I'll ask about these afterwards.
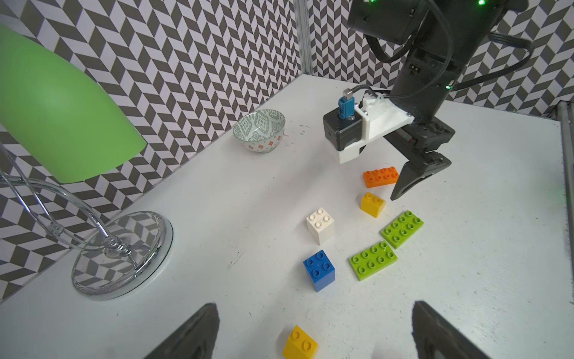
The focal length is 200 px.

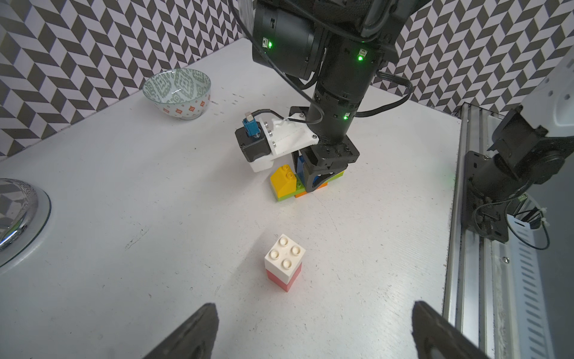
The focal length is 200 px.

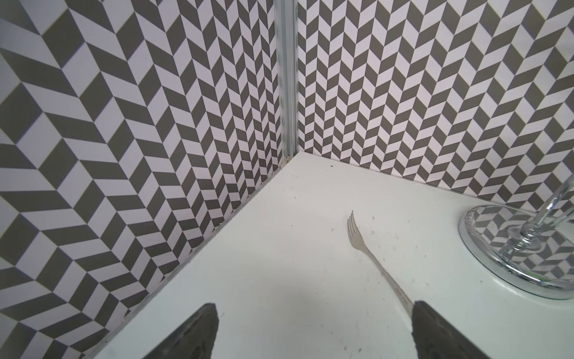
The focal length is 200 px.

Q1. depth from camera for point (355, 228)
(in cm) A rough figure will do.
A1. About 31 centimetres

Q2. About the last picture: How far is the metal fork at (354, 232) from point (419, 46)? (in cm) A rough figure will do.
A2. About 31 centimetres

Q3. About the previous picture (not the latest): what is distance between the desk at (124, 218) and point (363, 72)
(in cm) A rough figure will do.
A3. About 36 centimetres

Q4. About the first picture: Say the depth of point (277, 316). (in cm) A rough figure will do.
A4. About 26 centimetres

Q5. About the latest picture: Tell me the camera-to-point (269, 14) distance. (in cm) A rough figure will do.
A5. About 38 centimetres

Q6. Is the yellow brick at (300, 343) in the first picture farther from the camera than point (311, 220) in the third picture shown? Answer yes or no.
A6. No

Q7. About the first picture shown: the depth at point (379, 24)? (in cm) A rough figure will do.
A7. About 18 centimetres

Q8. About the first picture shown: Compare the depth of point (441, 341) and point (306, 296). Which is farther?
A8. Point (306, 296)

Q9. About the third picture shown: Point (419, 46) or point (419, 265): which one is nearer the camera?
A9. Point (419, 265)

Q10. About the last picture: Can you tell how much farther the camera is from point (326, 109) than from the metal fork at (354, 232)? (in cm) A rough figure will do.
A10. About 15 centimetres

